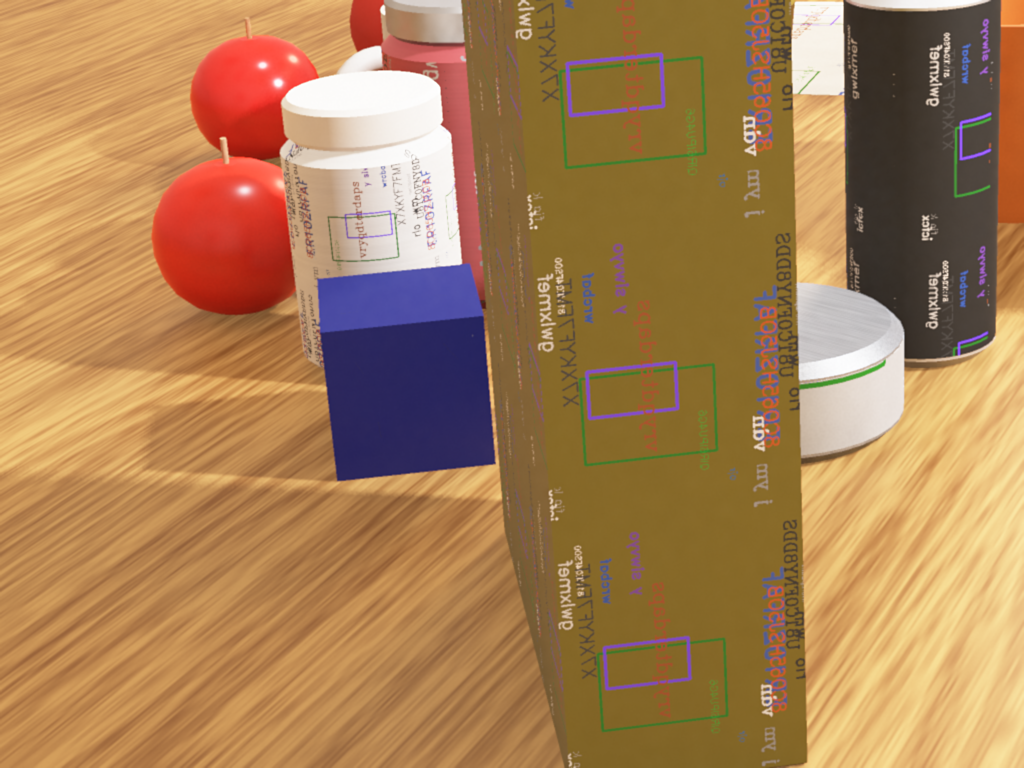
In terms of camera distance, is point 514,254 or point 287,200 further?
point 287,200

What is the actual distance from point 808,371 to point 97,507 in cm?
23.5

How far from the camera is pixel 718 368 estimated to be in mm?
478

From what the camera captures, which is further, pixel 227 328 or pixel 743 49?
pixel 227 328

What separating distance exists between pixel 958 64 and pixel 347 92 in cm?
21.4

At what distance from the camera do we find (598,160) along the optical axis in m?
0.456

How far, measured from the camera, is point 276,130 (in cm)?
102.9

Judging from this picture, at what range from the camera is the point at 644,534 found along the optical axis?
0.492 metres

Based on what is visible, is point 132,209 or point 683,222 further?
point 132,209

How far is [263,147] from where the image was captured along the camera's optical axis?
103.5 centimetres

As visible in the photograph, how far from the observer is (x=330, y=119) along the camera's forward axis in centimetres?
73.3

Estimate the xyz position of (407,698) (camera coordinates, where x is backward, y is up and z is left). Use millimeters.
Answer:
(-564, -84, 28)

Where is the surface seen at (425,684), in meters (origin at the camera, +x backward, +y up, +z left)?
(-0.570, -0.081, 0.023)

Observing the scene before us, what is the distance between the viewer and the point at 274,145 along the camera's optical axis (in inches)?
40.78

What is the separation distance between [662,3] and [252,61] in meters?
0.604

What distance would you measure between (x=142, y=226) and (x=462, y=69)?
23.7 cm

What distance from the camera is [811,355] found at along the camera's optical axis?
67.4 centimetres
